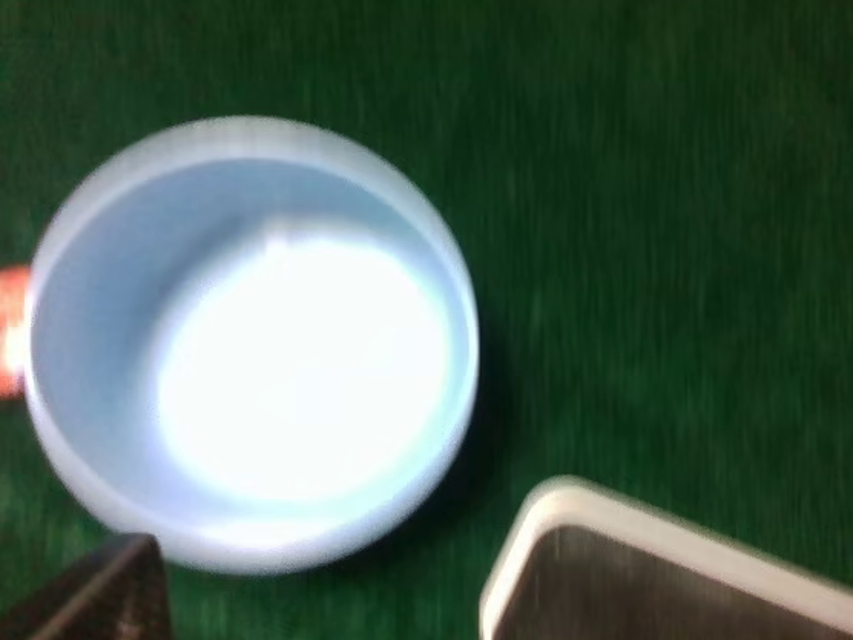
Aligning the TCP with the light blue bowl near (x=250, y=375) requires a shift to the left.
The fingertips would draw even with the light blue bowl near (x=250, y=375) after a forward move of 17 centimetres.
